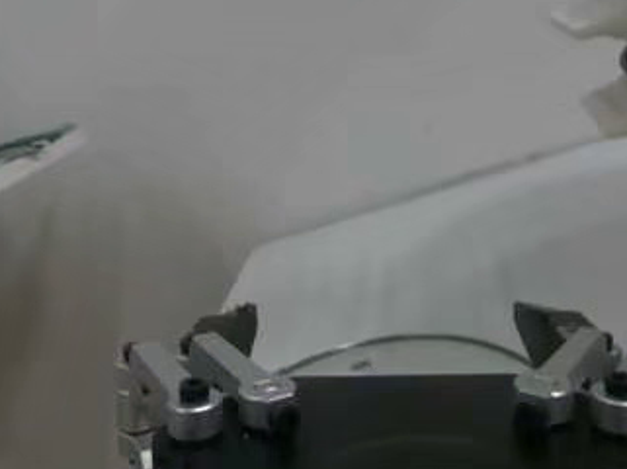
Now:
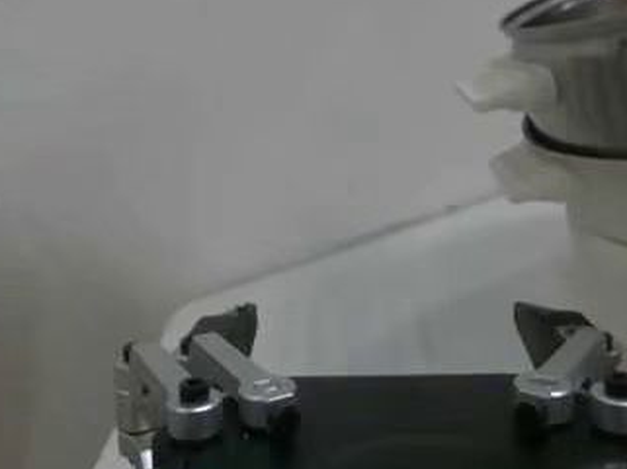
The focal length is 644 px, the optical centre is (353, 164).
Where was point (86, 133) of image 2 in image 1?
[169, 74]
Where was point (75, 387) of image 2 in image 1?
[157, 320]
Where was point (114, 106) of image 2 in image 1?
[195, 47]
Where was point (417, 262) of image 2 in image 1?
[495, 209]
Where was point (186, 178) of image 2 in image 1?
[264, 120]
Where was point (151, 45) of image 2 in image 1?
out of view
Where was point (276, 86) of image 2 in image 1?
[355, 28]
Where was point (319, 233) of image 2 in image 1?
[395, 178]
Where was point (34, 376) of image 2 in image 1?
[119, 307]
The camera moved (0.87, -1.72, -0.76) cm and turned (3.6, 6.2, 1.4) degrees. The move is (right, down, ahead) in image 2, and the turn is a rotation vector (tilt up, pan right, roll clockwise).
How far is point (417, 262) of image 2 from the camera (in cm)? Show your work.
Same point in image 1: (495, 209)
Lens distortion: small
With the camera's turn undone = (495, 209) rotated by (-3.6, -6.2, -1.4) degrees = (426, 246)
Parallax in y = 246 - 262 = -16 px
Pixels from centre = 246 - 164 = 82 px
Depth = (focal length * move down - pixels from centre * move ahead) / parallax = (644 * (-1.72) - 82 * (-0.76)) / (-16) = (-1107.68 - (-62.32)) / (-16) = -1045.36 / (-16) = 65.3 cm
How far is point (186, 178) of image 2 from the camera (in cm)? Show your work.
Same point in image 1: (264, 120)
Lens distortion: small
With the camera's turn undone = (264, 120) rotated by (-3.6, -6.2, -1.4) degrees = (191, 163)
Parallax in y = 163 - 178 = -15 px
Pixels from centre = 163 - 164 = -1 px
Depth = (focal length * move down - pixels from centre * move ahead) / parallax = (644 * (-1.72) - (-1) * (-0.76)) / (-15) = (-1107.68 - 0.76) / (-15) = -1108.44 / (-15) = 73.9 cm
